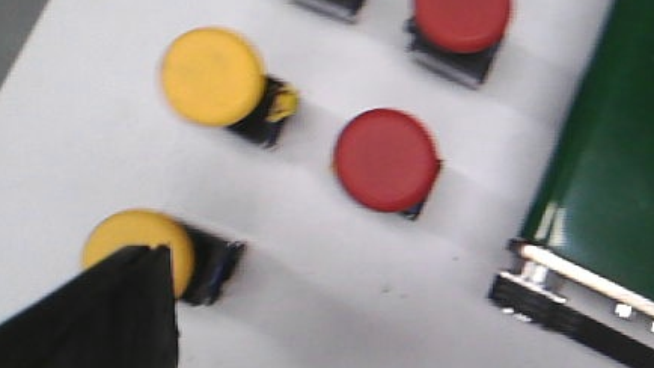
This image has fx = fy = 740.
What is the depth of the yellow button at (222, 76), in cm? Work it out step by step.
True size ~ 3.6 cm
Opposite edges: (161, 76), (264, 76)
Size in the image = 264 - 161 = 103 px
Depth = focal length * true size / size in the image = 740 * 3.6 / 103 = 25.9 cm
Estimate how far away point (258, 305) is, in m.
0.33
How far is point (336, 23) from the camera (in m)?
0.35
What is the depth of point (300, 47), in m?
0.35
